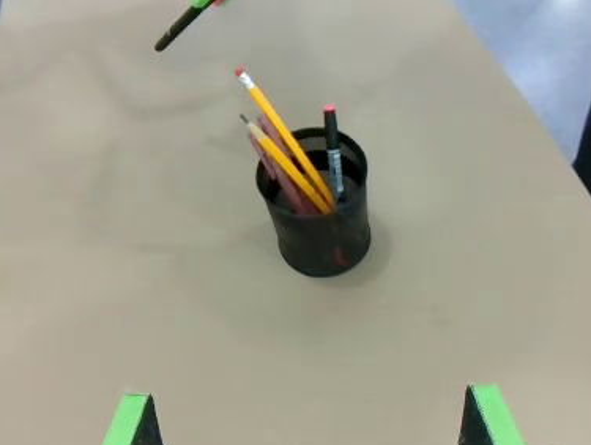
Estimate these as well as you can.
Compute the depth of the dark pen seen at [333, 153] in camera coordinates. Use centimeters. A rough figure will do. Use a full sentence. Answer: Measured from the camera, the dark pen seen at [333, 153] is 41 cm away.
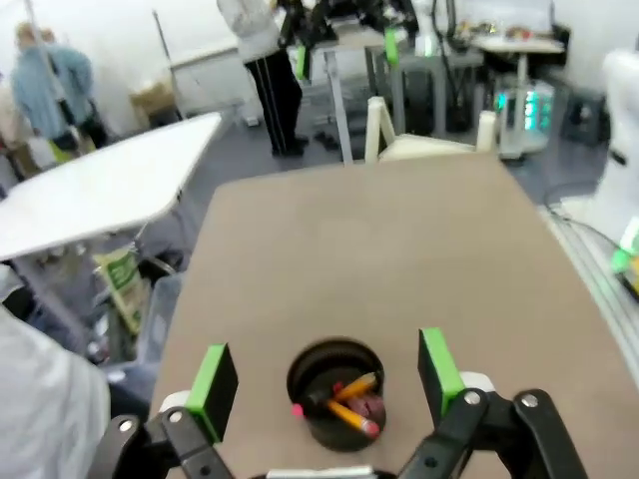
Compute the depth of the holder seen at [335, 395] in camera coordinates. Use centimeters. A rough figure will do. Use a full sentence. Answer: Measured from the camera, the holder seen at [335, 395] is 32 cm away.
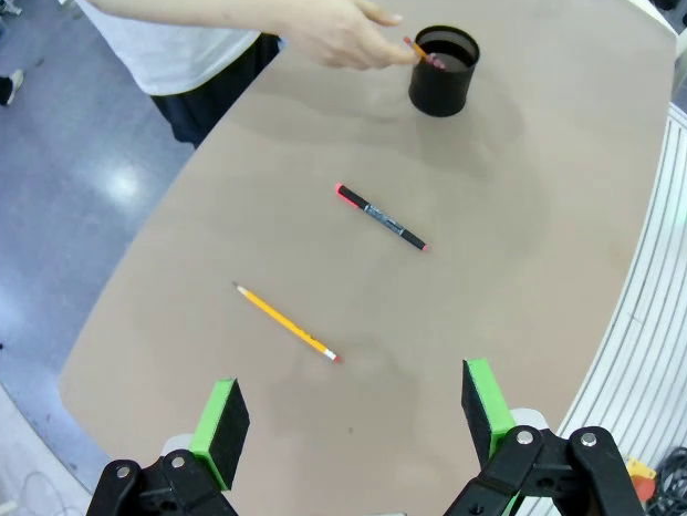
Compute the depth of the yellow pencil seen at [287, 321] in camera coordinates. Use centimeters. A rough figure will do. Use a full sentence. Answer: Measured from the camera, the yellow pencil seen at [287, 321] is 46 cm away.
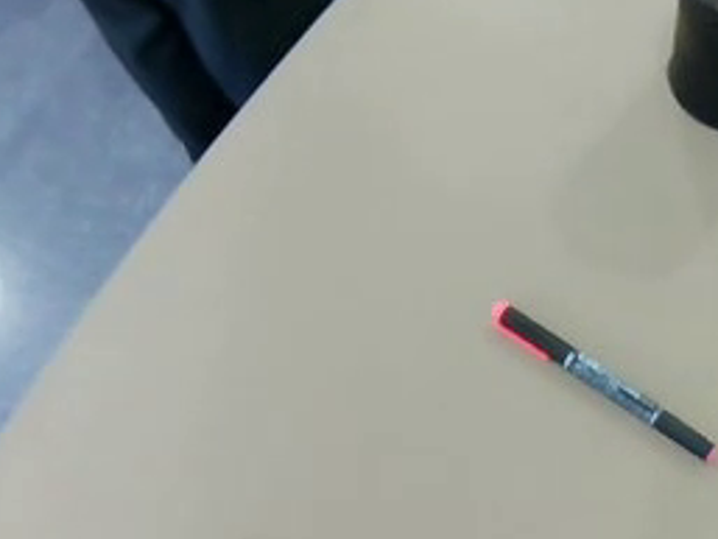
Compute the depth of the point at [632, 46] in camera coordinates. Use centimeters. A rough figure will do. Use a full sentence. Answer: Measured from the camera, the point at [632, 46] is 58 cm away.
